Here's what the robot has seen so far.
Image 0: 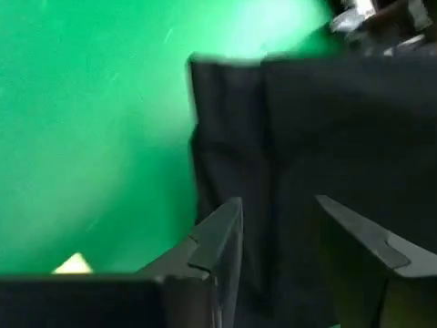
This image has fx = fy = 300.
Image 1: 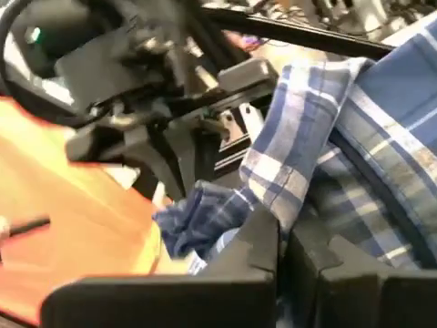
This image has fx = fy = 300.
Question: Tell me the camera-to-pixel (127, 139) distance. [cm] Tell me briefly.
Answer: Pixel (127, 139) sits 23.7 cm from the camera.

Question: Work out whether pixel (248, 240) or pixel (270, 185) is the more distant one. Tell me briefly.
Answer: Of the pair pixel (248, 240) and pixel (270, 185), the one farther out is pixel (270, 185).

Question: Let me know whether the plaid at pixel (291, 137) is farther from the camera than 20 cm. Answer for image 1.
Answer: no

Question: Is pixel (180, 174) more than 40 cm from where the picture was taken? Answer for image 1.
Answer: no

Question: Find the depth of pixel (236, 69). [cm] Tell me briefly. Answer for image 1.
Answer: From where the picture was taken, pixel (236, 69) is about 19.6 cm away.

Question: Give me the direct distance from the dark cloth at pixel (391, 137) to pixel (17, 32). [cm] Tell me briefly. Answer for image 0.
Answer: Going straight from the dark cloth at pixel (391, 137) to pixel (17, 32) covers 23.5 cm.

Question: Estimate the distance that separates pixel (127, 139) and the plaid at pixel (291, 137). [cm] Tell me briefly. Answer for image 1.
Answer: The estimated distance from the plaid at pixel (291, 137) to pixel (127, 139) is 17.3 cm.

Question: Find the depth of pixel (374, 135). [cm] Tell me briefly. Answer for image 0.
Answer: Along the camera's viewing axis, pixel (374, 135) is 20.4 cm out.

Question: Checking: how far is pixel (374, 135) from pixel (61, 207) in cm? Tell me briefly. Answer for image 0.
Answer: Pixel (374, 135) and pixel (61, 207) are 20.0 cm apart.

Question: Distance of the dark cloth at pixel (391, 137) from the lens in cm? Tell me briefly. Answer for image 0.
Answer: The camera is separated from the dark cloth at pixel (391, 137) by 20.1 cm.

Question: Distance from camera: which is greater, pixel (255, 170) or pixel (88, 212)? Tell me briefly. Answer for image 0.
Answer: Ranking pixel (255, 170) and pixel (88, 212) by depth, the farther comes out as pixel (255, 170).

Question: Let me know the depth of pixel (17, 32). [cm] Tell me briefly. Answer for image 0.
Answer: Relative to the camera, pixel (17, 32) sits at a depth of 16.0 cm.

